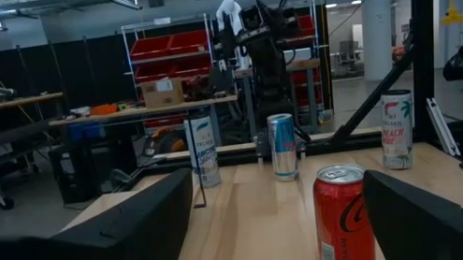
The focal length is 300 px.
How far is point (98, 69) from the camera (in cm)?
374.2
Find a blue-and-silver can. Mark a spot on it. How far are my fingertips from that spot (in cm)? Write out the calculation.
Where the fingertips would meet: pixel (286, 186), depth ≈ 11.0 cm
Blue-and-silver can: pixel (280, 122), depth ≈ 60.3 cm
Ahead = object depth - fingertip depth = 60.3 - 11.0 = 49.3 cm
Right of the fingertips ≈ 3.3 cm
Down from the fingertips ≈ -4.3 cm
Straight-line distance = sqrt(ahead^2 + right^2 + down^2) = sqrt(49.3^2 + 3.3^2 + (-4.3)^2) = 49.6 cm
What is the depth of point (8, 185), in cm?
351.2
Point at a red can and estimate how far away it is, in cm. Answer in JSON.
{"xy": [344, 230], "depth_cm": 31.8}
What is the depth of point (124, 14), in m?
4.73
